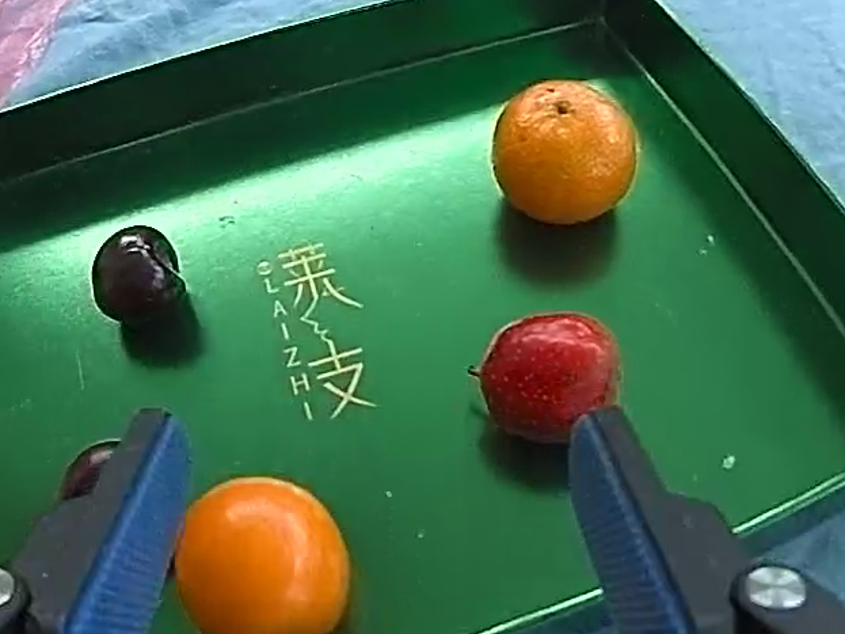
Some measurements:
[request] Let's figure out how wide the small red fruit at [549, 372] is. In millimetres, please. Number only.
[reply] 34
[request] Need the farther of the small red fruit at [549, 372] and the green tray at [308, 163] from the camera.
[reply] green tray
